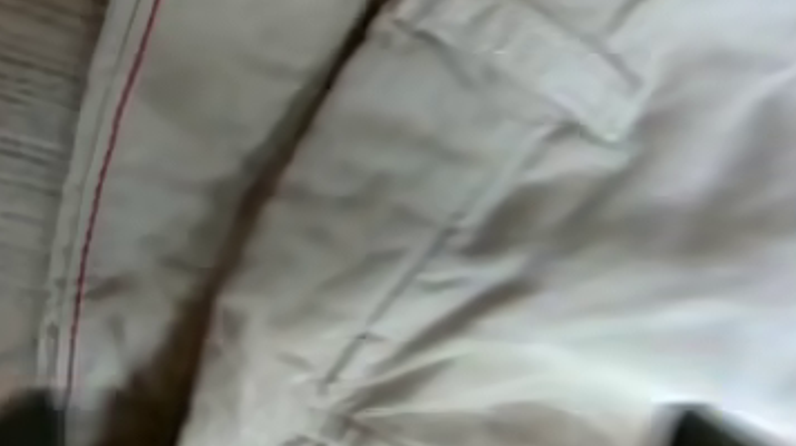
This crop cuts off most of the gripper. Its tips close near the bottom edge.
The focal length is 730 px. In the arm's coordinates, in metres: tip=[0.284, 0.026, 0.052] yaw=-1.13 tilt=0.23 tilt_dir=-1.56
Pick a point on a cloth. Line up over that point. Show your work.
Cloth: at (681, 179)
Where the gripper would land: (311, 221)
Error right in the image ≈ 0.076 m
Error up in the image ≈ 0.000 m
Image right, in the arm's axes = (cos(yaw), sin(yaw)) = (cos(-1.13), sin(-1.13)) = (0.427, -0.904)
Image up, in the arm's axes = (-sin(yaw), cos(yaw)) = (0.904, 0.427)
Move = error right · image right + error up · image up = 0.076 · (0.427, -0.904) + 0.000 · (0.904, 0.427) = (0.032, -0.069) m
New position = tip + move = (0.284, 0.026) + (0.032, -0.069) = (0.316, -0.043) m
Length of the move = √(0.032² + (-0.069)²) = 0.076 m
Lined up already (within 0.02 m)? 0.076 ≥ 0.02, so no
